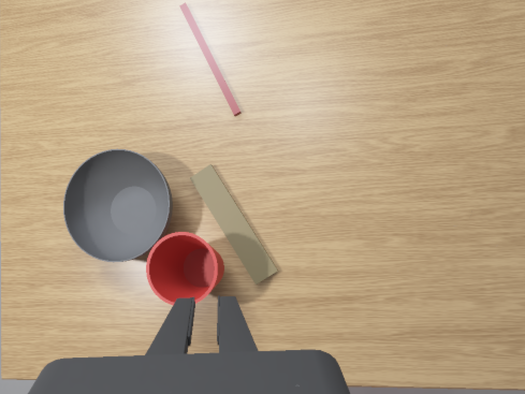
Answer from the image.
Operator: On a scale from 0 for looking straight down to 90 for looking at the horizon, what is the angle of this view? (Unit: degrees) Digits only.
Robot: 11
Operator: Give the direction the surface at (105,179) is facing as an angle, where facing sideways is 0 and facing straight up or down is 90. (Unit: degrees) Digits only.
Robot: 46
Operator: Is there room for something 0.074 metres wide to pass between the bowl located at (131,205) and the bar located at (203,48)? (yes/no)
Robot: Yes.
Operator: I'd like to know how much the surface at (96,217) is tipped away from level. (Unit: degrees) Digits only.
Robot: 41
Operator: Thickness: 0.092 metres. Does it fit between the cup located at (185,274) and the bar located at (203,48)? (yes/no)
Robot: Yes.
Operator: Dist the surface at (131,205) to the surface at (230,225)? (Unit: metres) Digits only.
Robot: 0.121
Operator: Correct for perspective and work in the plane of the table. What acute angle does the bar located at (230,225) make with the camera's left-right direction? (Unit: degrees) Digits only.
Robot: 58
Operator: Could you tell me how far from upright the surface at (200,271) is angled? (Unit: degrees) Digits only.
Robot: 90
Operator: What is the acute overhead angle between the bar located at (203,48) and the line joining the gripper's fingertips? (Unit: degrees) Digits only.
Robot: 66
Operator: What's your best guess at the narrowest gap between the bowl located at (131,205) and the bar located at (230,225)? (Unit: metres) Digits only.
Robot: 0.029
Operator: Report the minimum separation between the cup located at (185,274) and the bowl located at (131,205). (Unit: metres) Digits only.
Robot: 0.014
